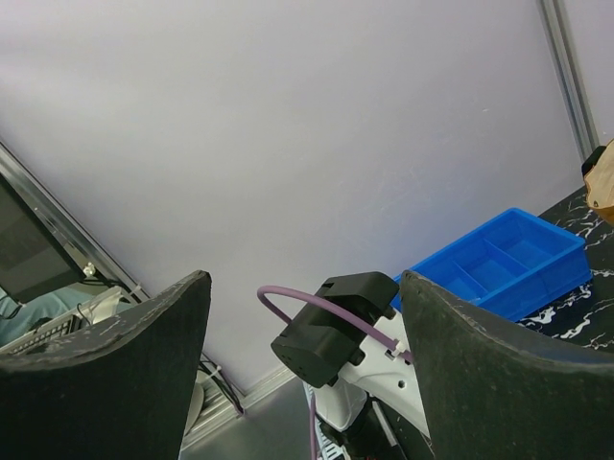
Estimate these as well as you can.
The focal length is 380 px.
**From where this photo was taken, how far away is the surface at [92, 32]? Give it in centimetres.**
It's 62.8cm away.

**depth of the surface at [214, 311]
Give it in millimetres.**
840mm or so.

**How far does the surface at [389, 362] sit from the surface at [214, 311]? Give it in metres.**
I get 0.625m.

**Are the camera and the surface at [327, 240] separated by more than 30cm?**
Yes

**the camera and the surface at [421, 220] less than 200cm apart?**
Yes

